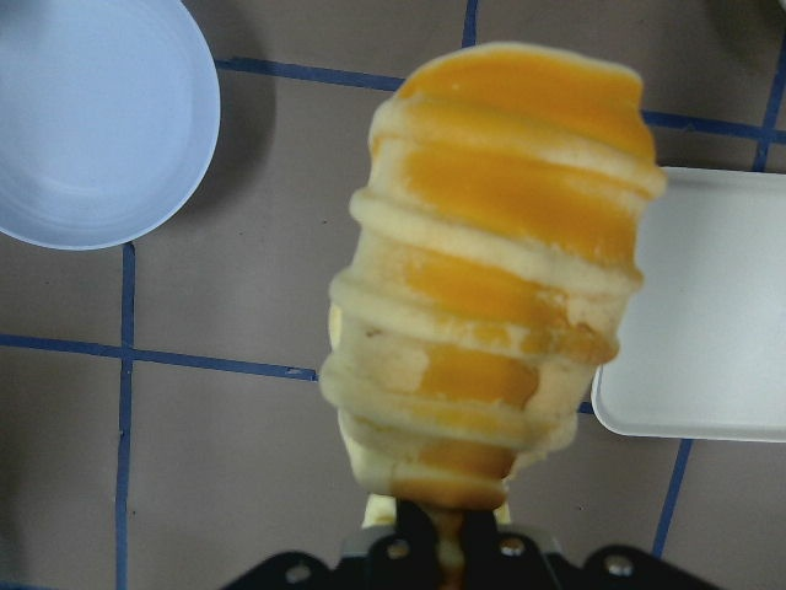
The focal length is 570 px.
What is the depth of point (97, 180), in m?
0.445
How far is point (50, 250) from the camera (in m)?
0.461
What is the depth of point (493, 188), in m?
0.107
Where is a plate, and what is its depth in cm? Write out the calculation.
Pixel: (696, 371)
Endpoints: (688, 169), (688, 436)
Size in pixels = 436 − 169 = 267 px
Actual size ≈ 22.7 cm
Depth = focal length × actual size / size in pixels = 570 × 22.7 / 267 = 48.5 cm
